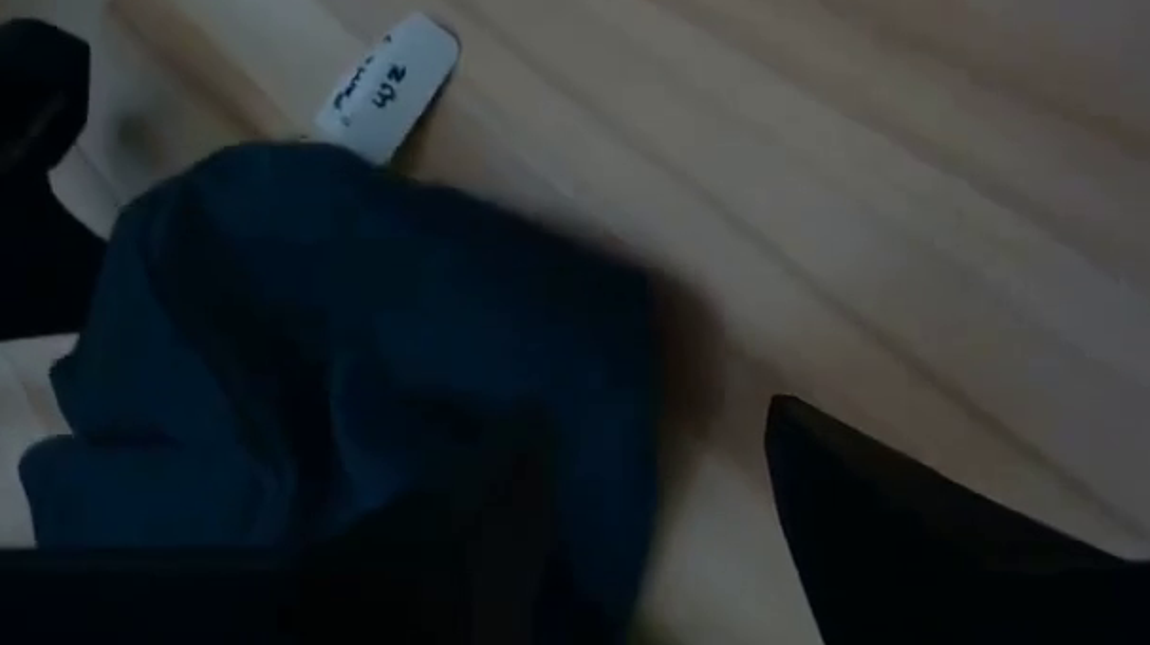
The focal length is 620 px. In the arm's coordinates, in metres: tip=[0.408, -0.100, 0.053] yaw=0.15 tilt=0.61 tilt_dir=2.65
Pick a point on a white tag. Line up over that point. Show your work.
White tag: pixel (386, 90)
Where the gripper would land: (751, 379)
Gap right in the picture ≈ -0.114 m
Gap up in the picture ≈ 0.087 m
Picture right, in the arm's axes = (cos(yaw), sin(yaw)) = (cos(0.15), sin(0.15)) = (0.989, 0.149)
Picture up, in the arm's axes = (-sin(yaw), cos(yaw)) = (-0.149, 0.989)
Move = gap right × picture right + gap up × picture up = -0.114 × (0.989, 0.149) + 0.087 × (-0.149, 0.989) = (-0.126, 0.069) m
New position = tip + move = (0.408, -0.100) + (-0.126, 0.069) = (0.282, -0.031) m
Length of the move = √((-0.126)² + 0.069²) = 0.144 m
Lined up already (within 0.02 m)? 0.144 ≥ 0.02, so no
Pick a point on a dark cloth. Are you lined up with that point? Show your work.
Dark cloth: pixel (296, 287)
Where the gripper would land: (751, 379)
Gap right in the picture ≈ -0.140 m
Gap up in the picture ≈ 0.023 m
Picture right, in the arm's axes = (cos(yaw), sin(yaw)) = (cos(0.15), sin(0.15)) = (0.989, 0.149)
Picture up, in the arm's axes = (-sin(yaw), cos(yaw)) = (-0.149, 0.989)
Move = gap right × picture right + gap up × picture up = -0.140 × (0.989, 0.149) + 0.023 × (-0.149, 0.989) = (-0.142, 0.002) m
New position = tip + move = (0.408, -0.100) + (-0.142, 0.002) = (0.266, -0.098) m
Length of the move = √((-0.142)² + 0.002²) = 0.142 m
Lined up (within 0.02 m)? 0.142 ≥ 0.02, so no
